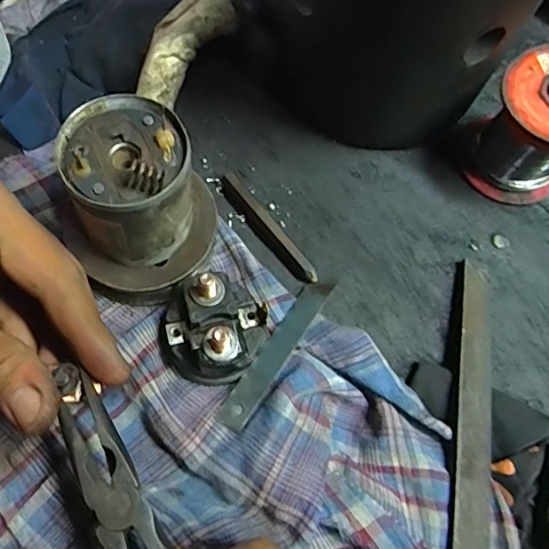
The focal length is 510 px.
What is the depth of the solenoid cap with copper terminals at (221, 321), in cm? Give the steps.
Edge pixels: (243, 287), (179, 374)
Physical size ≈ 4.7 cm
Apparent size = √((243 - 179)² + (374 - 287)²) = 108 px
Depth = focal length × physical size / apparent size = 510 × 4.7 / 108 = 22.2 cm
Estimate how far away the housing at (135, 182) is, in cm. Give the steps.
Edge pixels: (133, 93), (133, 295)
Physical size ≈ 8.8 cm
Apparent size = 295 - 93 = 202 px
Depth = focal length × physical size / apparent size = 510 × 8.8 / 202 = 22.2 cm
